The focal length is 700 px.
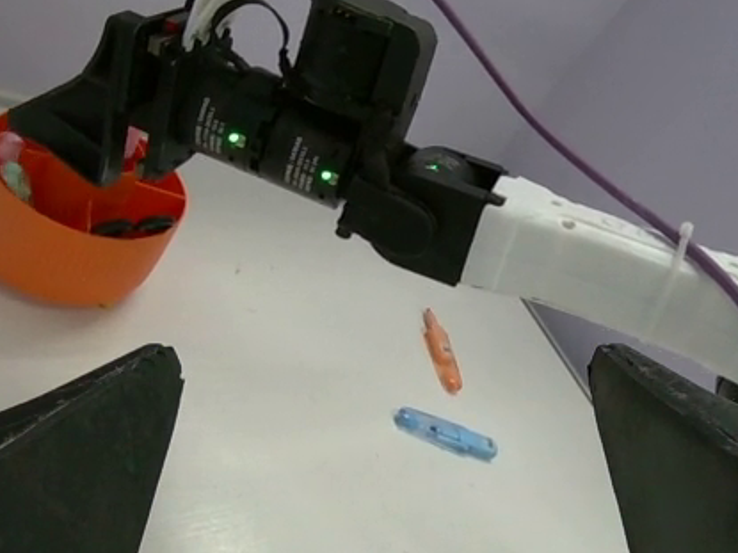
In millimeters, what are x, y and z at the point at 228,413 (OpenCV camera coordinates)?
(-113, 111, 568)

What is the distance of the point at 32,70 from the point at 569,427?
70.0cm

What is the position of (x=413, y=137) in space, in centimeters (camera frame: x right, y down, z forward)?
(6.5, -19.9, 100.2)

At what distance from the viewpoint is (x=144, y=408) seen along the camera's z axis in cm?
13.4

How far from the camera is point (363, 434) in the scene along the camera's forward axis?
634mm

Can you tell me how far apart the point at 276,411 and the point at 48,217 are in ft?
0.770

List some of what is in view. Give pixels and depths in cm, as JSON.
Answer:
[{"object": "blue pen-like tube", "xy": [445, 434], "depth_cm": 67.9}, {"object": "orange capsule", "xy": [443, 351], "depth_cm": 77.1}]

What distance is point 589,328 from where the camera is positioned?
964 mm

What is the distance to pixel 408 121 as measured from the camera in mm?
404

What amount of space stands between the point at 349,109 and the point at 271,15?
43.3 centimetres

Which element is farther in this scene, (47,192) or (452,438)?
(452,438)

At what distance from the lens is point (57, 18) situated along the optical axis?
0.667 m

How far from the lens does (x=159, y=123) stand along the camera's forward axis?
0.398 metres

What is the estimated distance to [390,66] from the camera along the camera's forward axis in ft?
1.207

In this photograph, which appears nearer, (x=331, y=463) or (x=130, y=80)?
(x=130, y=80)

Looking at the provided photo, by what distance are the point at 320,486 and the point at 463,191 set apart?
0.301 metres

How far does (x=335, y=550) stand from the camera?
1.746 ft

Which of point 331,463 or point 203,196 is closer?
point 331,463
